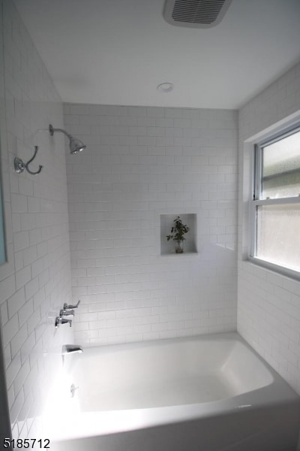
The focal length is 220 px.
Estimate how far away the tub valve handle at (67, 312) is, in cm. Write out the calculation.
Edges: (59, 313), (74, 312)
Actual size: about 11.5 cm
Size in pixels = sqrt((74 - 59)^2 + (313 - 312)^2) = 15 px
Depth = focal length * actual size / size in pixels = 220 * 11.5 / 15 = 168.7 cm
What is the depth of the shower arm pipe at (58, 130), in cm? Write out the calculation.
Edges: (48, 128), (72, 138)
Actual size: about 18.1 cm
Size in pixels = sqrt((72 - 48)^2 + (138 - 128)^2) = 26 px
Depth = focal length * actual size / size in pixels = 220 * 18.1 / 26 = 153.2 cm
